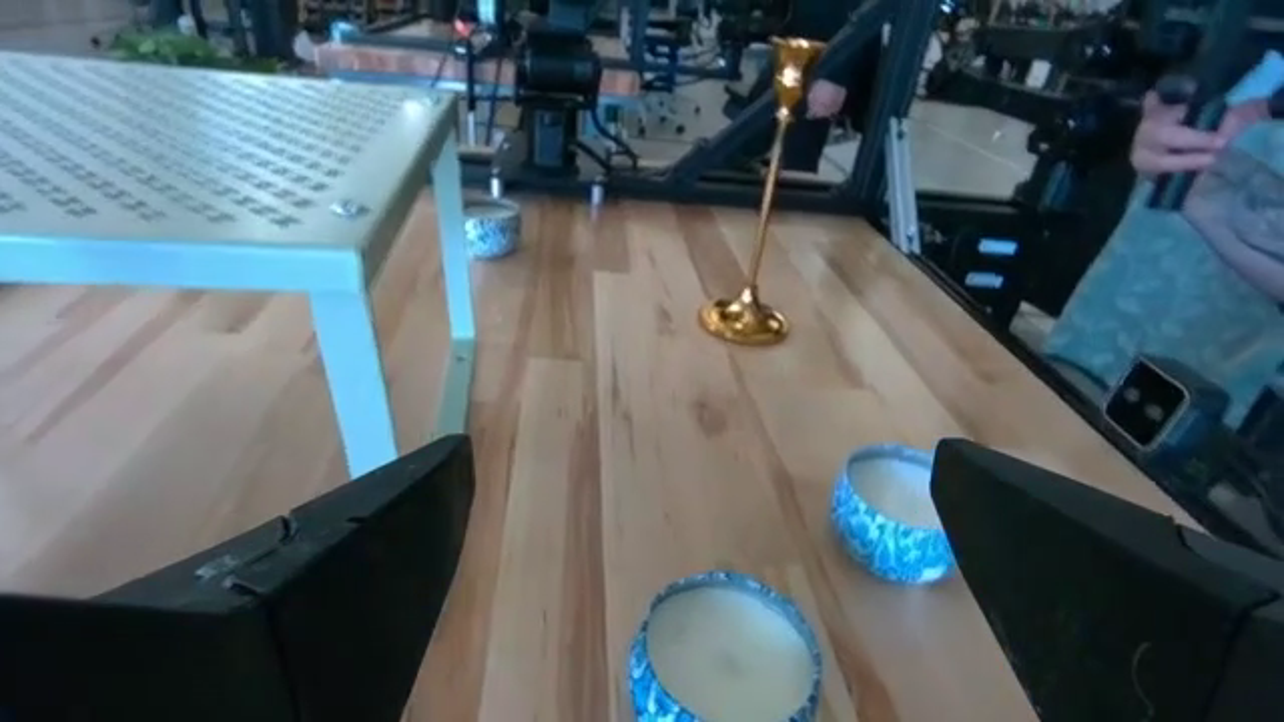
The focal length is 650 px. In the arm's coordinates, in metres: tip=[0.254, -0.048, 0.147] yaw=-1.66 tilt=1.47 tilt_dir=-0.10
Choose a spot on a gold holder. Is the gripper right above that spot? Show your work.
Gold holder: at (737, 319)
Going straight down, the gripper lands: below the picture
Error right in the picture ≈ 0.068 m
Error up in the picture ≈ 0.353 m
Picture right, in the arm's axes = (cos(yaw), sin(yaw)) = (cos(-1.66), sin(-1.66)) = (-0.089, -0.996)
Picture up, in the arm's axes = (-sin(yaw), cos(yaw)) = (0.996, -0.089)
Move = error right * picture right + error up * picture up = 0.068 * (-0.089, -0.996) + 0.353 * (0.996, -0.089) = (0.346, -0.099) m
Target = tip + move = (0.254, -0.048) + (0.346, -0.099) = (0.600, -0.147) m
Length of the move = sqrt(0.346^2 + (-0.099)^2) = 0.360 m
Lined up (within 0.02 m)? 0.360 >= 0.02, so no
